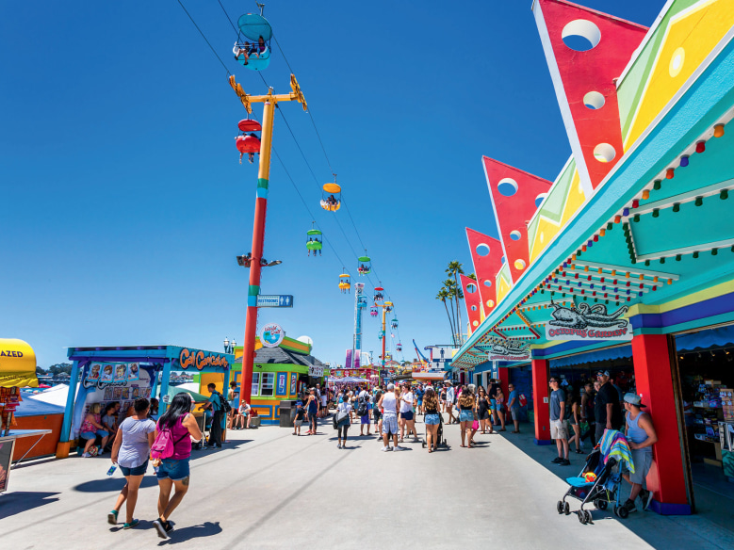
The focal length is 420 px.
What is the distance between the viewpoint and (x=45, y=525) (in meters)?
5.60

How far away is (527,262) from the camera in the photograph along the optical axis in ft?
35.8

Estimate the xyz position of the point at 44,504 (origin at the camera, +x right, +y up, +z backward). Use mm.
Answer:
(-4772, -3421, -6546)

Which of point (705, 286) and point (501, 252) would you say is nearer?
point (705, 286)

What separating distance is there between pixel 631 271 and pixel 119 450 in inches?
268

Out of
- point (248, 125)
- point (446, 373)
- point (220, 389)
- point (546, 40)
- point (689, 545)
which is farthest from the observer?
point (446, 373)

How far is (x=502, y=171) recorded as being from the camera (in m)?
11.0

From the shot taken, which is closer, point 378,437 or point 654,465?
point 654,465

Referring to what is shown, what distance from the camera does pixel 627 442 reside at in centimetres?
562

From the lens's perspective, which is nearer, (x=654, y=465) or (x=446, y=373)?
(x=654, y=465)

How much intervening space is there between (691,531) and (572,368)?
15.6 m

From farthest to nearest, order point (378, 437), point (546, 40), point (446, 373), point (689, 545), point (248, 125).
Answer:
point (446, 373)
point (248, 125)
point (378, 437)
point (546, 40)
point (689, 545)

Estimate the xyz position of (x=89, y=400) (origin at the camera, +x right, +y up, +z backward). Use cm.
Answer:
(-711, -325, -1127)

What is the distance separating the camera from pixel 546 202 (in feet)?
29.9

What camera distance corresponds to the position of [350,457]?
10327 millimetres

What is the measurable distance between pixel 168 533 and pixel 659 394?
6726 mm

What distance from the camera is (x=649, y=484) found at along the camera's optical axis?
5.78m

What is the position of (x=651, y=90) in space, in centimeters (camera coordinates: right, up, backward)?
(332, 215, -465)

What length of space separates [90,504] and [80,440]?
5.32m

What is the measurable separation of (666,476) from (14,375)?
410 inches

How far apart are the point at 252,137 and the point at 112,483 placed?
42.8 ft

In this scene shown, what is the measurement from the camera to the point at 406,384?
13.3m

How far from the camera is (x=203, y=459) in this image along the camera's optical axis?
10.4m
